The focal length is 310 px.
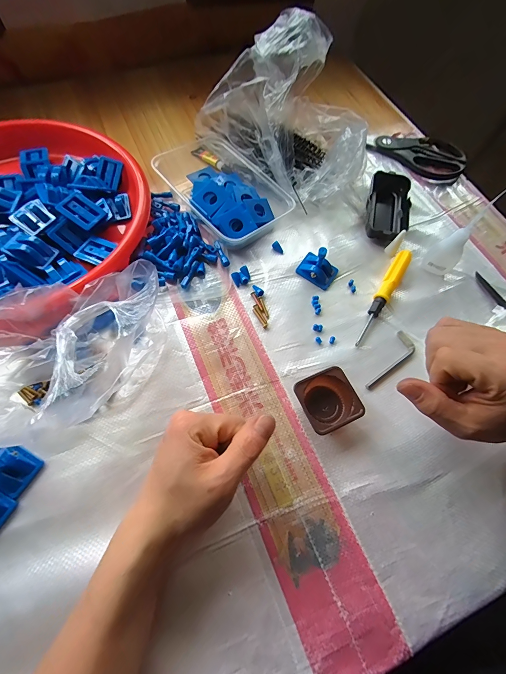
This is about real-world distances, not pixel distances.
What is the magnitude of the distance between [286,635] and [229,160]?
532 millimetres

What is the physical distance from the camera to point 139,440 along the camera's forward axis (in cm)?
29.3

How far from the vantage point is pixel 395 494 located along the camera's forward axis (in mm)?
286

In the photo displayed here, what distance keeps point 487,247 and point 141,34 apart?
2.236 ft

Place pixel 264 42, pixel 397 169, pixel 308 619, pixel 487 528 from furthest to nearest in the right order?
pixel 397 169 > pixel 264 42 > pixel 487 528 > pixel 308 619

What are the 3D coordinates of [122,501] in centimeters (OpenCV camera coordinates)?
(-11.3, 14.3, 27.0)

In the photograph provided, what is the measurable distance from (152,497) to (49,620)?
0.13 meters

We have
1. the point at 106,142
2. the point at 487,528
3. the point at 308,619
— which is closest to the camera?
the point at 308,619

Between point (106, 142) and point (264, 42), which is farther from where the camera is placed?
point (106, 142)

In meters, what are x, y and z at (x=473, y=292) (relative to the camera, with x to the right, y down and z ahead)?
(0.279, -0.057, 0.393)

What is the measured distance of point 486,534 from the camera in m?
0.28

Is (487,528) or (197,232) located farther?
(197,232)

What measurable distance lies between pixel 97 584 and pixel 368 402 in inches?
10.59

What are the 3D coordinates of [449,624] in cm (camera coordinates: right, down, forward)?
(15.7, 23.0, 24.8)

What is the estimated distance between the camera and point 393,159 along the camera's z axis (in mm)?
488

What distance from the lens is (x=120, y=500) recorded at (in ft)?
0.89

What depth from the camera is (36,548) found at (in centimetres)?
25.4

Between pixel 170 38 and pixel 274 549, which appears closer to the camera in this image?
pixel 274 549

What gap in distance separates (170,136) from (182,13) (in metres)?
0.28

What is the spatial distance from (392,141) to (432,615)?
59.5 centimetres

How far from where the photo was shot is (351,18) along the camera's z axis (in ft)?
2.35

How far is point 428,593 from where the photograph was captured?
25.5cm

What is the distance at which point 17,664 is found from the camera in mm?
223
